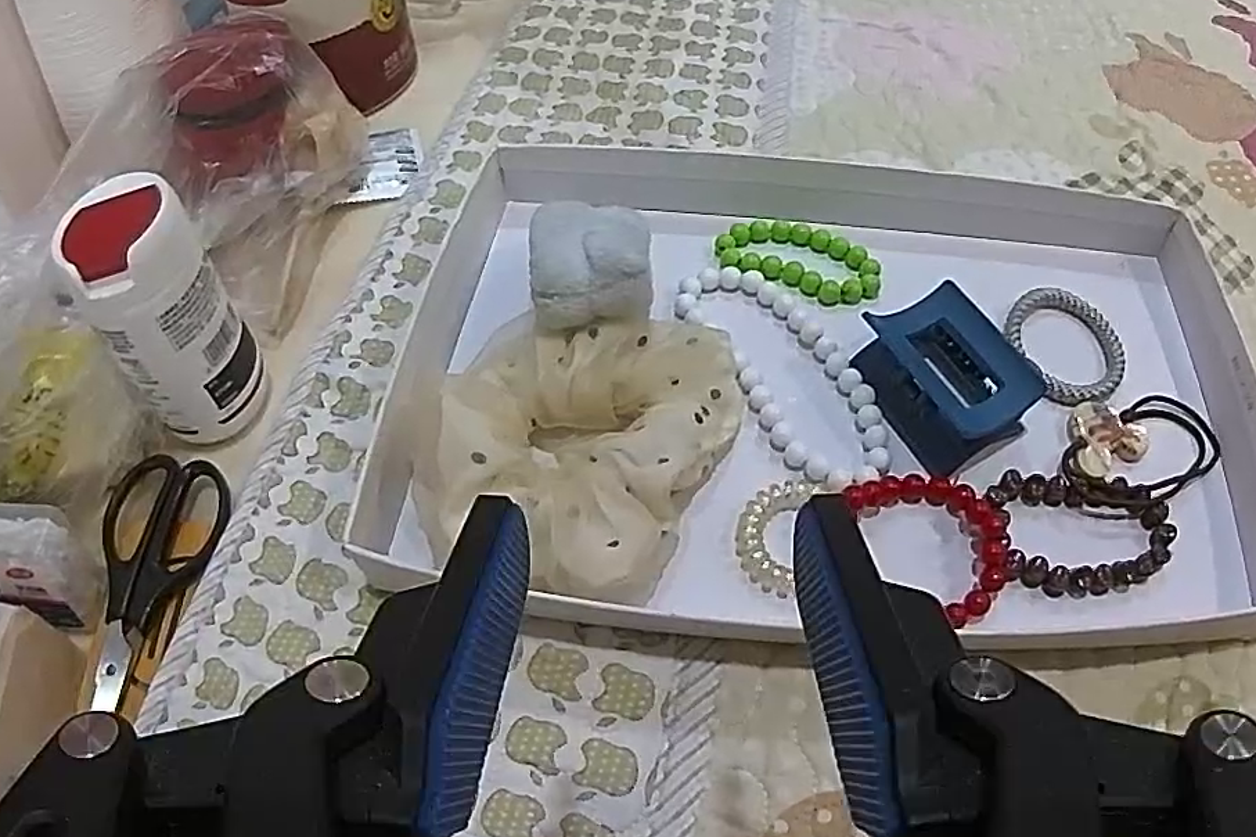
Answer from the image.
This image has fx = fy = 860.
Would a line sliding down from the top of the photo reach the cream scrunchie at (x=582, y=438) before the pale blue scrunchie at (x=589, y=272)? no
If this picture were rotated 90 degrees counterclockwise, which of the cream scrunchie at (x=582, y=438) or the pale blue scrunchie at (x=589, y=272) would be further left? the pale blue scrunchie
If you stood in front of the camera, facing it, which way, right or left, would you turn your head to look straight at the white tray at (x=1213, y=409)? left
